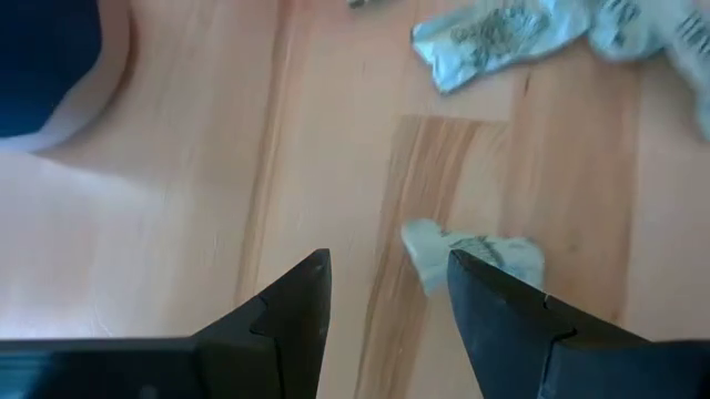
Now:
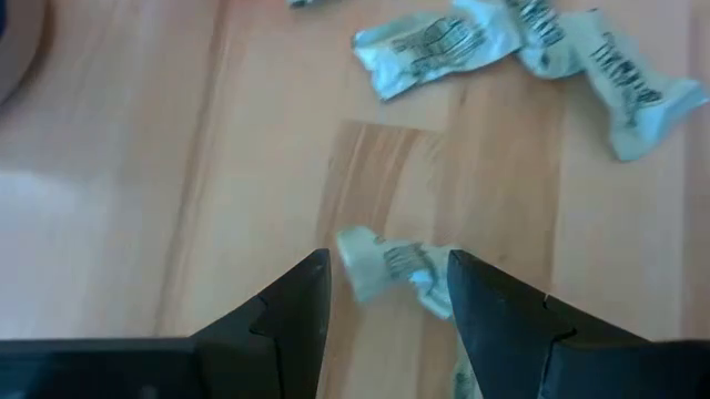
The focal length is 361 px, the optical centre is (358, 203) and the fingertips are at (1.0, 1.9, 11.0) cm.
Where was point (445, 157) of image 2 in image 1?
[509, 148]
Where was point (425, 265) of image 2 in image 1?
[492, 257]
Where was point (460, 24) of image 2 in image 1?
[523, 10]
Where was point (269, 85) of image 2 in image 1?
[329, 85]
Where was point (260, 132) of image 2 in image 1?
[322, 131]
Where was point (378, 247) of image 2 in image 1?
[443, 240]
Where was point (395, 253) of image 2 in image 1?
[460, 245]
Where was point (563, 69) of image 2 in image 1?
[640, 47]
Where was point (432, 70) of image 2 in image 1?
[493, 59]
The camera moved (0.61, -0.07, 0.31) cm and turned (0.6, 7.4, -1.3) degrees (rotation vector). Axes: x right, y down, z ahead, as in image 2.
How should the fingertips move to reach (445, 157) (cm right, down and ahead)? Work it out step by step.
Match in image 1: (509, 148)
Lens distortion: small
Without the rotation = (509, 148) rotated by (-0.6, -7.4, 1.3) degrees = (458, 157)
Shift in x = 458 - 445 = 13 px
Pixels from centre = 458 - 358 = 100 px
Depth = (focal length · move right - pixels from centre · move ahead) / shift = (361 · 0.61 - 100 · 0.31) / 13 = (220.21 - 31) / 13 = 189.21 / 13 = 14.6 cm
Right of the camera = (x - centre x) · depth / focal length = (445 - 358) · 14.6 / 361 = 3.5 cm
Down from the camera = (y - centre y) · depth / focal length = (157 - 203) · 14.6 / 361 = -1.9 cm
Offset = (right, down, depth) - fingertips = (3.5, -1.9, 14.6) - (1.0, 1.9, 11.0) = (2.5, -3.8, 3.6) cm
Between the fingers? no
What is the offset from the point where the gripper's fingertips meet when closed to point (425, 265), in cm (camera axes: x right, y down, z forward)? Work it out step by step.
Match in image 1: (492, 257)
Lens distortion: small
Without the rotation = (492, 257) rotated by (-0.6, -7.4, 1.3) degrees = (440, 261)
Shift in x = 440 - 425 = 15 px
Pixels from centre = 440 - 358 = 82 px
Depth = (focal length · move right - pixels from centre · move ahead) / shift = (361 · 0.61 - 82 · 0.31) / 15 = (220.21 - 25.42) / 15 = 194.79 / 15 = 13.0 cm
Right of the camera = (x - centre x) · depth / focal length = (425 - 358) · 13.0 / 361 = 2.4 cm
Down from the camera = (y - centre y) · depth / focal length = (265 - 203) · 13.0 / 361 = 2.2 cm
Offset = (right, down, depth) - fingertips = (2.4, 2.2, 13.0) - (1.0, 1.9, 11.0) = (1.4, 0.3, 2.0) cm
Between the fingers? no
